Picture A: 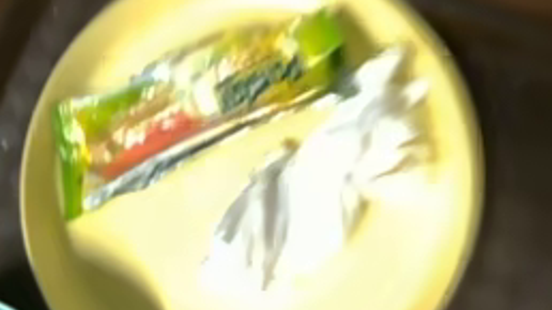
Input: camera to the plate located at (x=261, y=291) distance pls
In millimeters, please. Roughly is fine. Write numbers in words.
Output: Two hundred eighty-four millimetres
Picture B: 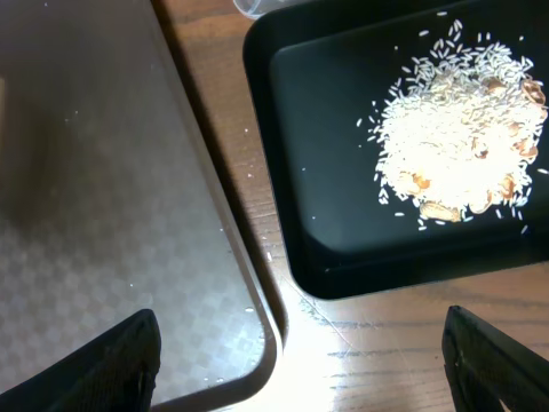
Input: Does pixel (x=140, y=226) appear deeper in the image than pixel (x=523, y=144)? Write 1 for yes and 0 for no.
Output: 1
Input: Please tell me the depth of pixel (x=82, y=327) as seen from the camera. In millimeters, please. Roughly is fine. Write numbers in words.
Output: Three hundred fifteen millimetres
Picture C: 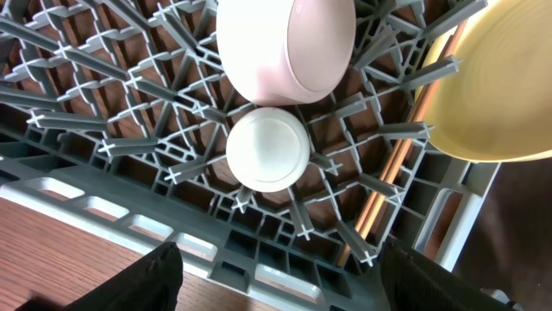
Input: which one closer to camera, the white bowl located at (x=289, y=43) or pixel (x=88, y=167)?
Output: The white bowl located at (x=289, y=43)
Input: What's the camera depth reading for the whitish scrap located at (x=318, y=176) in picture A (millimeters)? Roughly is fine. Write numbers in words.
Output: Two hundred sixty-eight millimetres
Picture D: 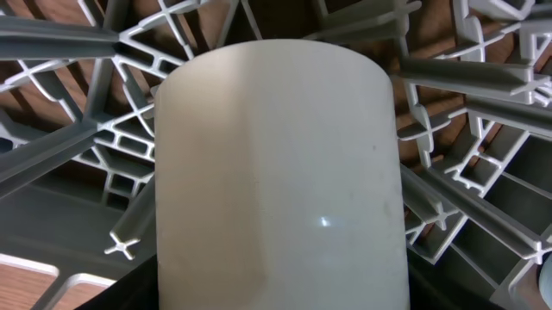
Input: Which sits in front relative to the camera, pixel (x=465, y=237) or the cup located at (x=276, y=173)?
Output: The cup located at (x=276, y=173)
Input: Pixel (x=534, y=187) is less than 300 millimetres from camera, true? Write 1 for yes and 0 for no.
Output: 1
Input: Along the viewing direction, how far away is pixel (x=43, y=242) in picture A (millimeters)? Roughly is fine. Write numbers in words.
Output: Two hundred ninety-five millimetres
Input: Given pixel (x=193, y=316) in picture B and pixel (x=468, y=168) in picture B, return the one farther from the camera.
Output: Pixel (x=193, y=316) in picture B
